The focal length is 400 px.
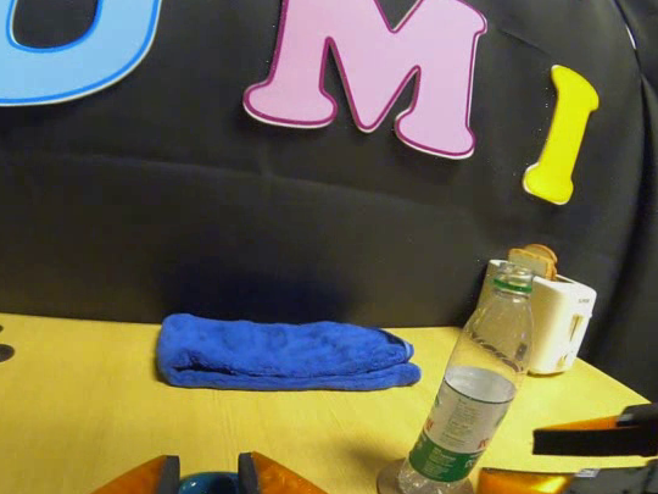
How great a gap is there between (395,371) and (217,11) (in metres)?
0.561

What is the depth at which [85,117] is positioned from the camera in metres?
0.377

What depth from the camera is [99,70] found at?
355 mm

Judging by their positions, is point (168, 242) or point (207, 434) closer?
point (207, 434)

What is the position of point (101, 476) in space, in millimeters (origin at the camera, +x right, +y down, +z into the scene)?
(-170, 213, 229)

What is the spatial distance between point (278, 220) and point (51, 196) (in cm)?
30.2

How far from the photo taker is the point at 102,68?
356 mm

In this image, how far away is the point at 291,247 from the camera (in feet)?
1.814

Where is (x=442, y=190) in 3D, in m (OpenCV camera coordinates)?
(0.181, -0.099, 0.593)

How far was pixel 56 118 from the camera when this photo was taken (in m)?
0.362

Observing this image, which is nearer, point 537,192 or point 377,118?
point 377,118

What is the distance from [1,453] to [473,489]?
43.3cm

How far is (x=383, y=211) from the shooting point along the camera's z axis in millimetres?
574

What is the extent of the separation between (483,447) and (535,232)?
570 millimetres

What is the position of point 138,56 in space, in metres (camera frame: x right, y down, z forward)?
(-0.197, -0.259, 0.370)

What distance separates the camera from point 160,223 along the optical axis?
47.5cm

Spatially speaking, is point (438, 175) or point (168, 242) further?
point (438, 175)

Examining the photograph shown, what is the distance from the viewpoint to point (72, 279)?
0.471 meters

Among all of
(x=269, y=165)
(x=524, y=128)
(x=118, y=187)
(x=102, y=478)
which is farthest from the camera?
(x=524, y=128)

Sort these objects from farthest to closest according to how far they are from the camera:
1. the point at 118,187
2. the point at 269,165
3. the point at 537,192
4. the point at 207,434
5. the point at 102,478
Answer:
the point at 537,192
the point at 269,165
the point at 118,187
the point at 207,434
the point at 102,478

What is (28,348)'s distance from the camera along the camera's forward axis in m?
0.405

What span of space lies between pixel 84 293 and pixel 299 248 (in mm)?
322

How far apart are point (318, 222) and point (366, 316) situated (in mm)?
213
